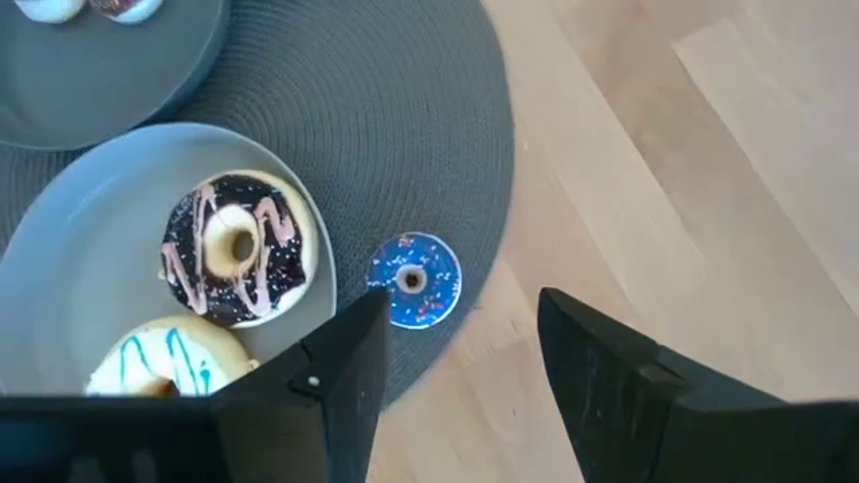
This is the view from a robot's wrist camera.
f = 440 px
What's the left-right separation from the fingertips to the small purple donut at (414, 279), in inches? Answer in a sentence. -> In the left-right direction, the small purple donut at (414, 279) is displaced from the claw by 0.7 in to the left.
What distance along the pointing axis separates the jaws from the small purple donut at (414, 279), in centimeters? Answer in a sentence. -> In the pointing direction, the distance still to close between the jaws and the small purple donut at (414, 279) is 11.0 cm.
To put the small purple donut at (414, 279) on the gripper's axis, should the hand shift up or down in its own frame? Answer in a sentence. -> To aim directly at the small purple donut at (414, 279), the end effector must shift, in its own frame, down.
